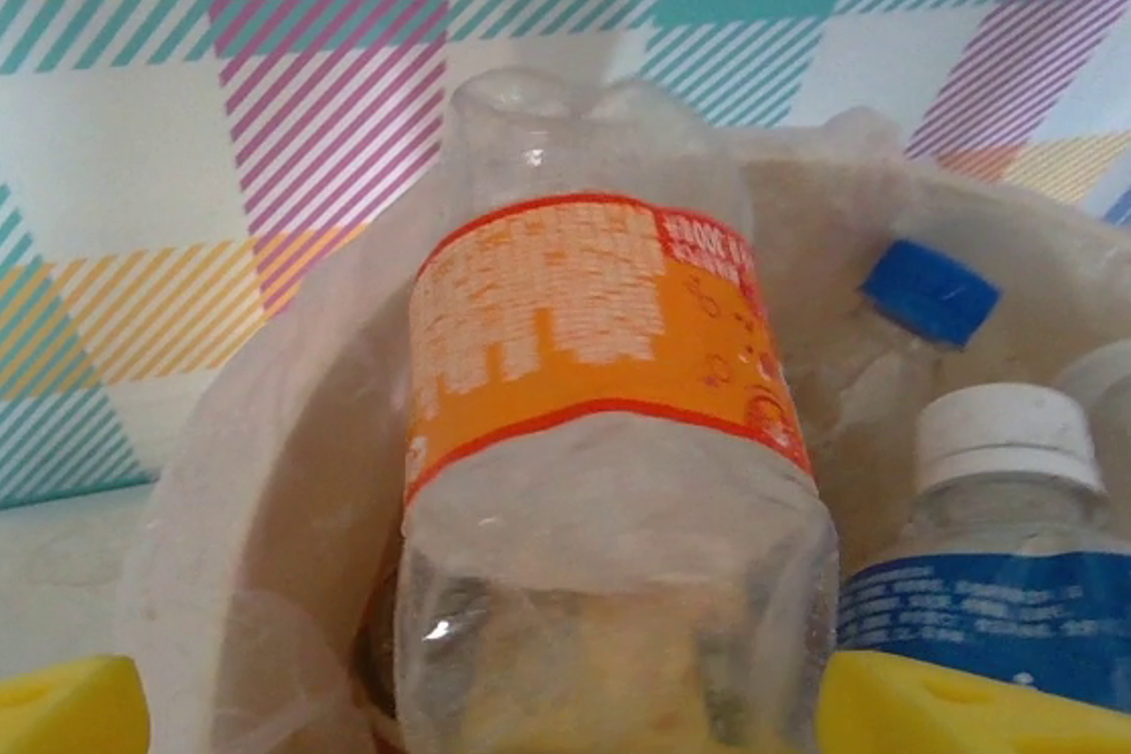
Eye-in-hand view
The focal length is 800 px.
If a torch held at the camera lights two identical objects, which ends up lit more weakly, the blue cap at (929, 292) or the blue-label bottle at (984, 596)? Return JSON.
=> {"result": "the blue cap"}
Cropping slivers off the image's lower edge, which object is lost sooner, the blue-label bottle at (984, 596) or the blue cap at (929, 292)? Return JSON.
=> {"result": "the blue-label bottle"}
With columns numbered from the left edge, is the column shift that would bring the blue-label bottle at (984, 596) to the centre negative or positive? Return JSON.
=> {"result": "negative"}
